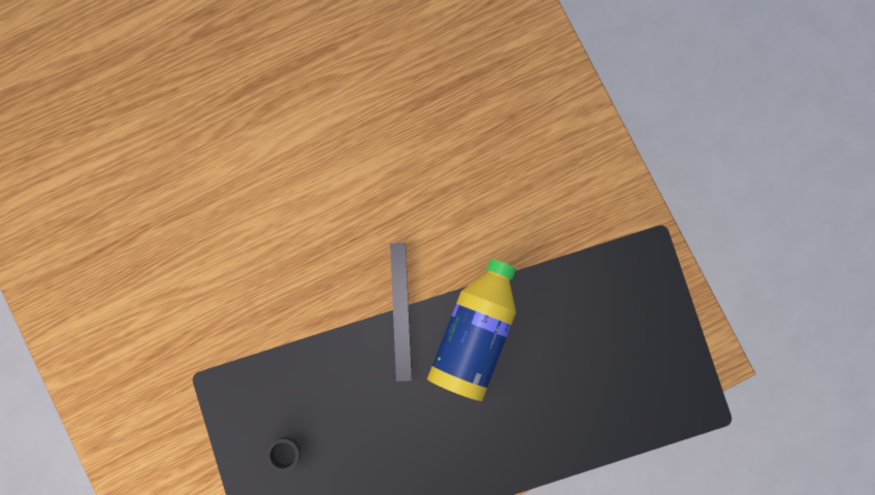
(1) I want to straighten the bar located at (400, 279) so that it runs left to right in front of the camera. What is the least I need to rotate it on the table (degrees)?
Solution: 87
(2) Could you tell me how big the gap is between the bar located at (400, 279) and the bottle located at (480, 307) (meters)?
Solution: 0.021
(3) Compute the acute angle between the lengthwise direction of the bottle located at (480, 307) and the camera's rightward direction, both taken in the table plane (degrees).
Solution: 69
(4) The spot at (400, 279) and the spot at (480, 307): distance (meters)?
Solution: 0.103
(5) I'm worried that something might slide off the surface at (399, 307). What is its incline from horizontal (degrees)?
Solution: 0
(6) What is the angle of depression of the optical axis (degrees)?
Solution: 86
